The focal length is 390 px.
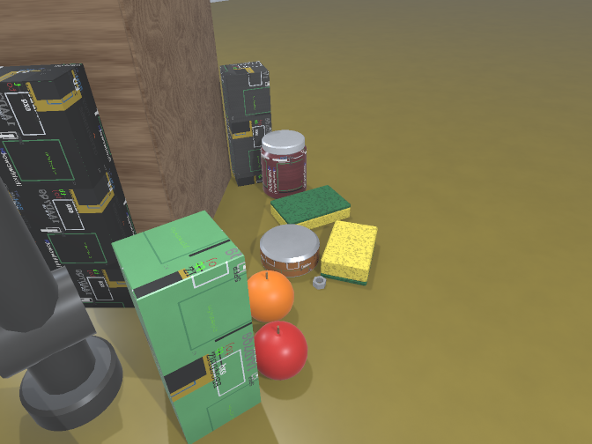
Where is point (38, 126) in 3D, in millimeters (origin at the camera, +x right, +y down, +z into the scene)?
(-240, -89, 346)

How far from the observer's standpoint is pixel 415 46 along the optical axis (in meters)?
1.644

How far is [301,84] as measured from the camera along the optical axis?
49.76 inches

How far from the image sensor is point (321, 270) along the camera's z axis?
53.0cm

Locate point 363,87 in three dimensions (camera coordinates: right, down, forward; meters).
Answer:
(0.206, -0.415, 1.216)

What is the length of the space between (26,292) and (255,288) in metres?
0.230

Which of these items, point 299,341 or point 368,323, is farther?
point 368,323

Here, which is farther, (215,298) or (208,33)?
(208,33)

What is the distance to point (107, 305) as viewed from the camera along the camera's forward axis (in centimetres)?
48.8

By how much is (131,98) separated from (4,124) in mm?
117

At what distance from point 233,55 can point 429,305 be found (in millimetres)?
1452

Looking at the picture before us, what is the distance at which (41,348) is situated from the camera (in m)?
0.312

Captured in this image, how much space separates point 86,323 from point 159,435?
0.431 ft

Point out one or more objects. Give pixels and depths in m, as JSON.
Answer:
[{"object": "box", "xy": [247, 117], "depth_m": 0.668}, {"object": "jar", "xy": [284, 163], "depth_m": 0.650}, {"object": "sponge", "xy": [349, 253], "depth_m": 0.531}]

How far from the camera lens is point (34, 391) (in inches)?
14.19

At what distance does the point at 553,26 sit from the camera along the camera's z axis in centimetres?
186.6

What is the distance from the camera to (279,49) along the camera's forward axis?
1676 mm
